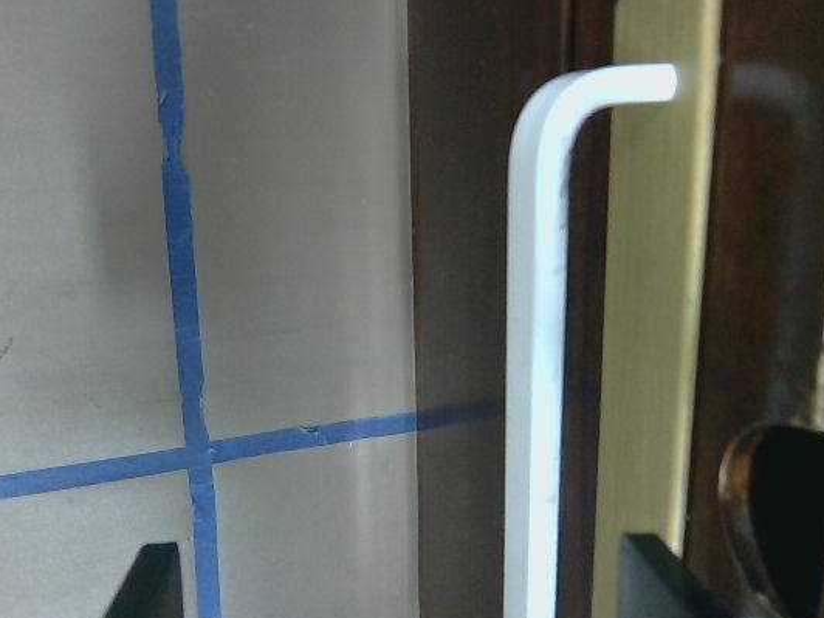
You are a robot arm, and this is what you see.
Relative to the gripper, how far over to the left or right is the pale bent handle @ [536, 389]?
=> 3.0 centimeters right
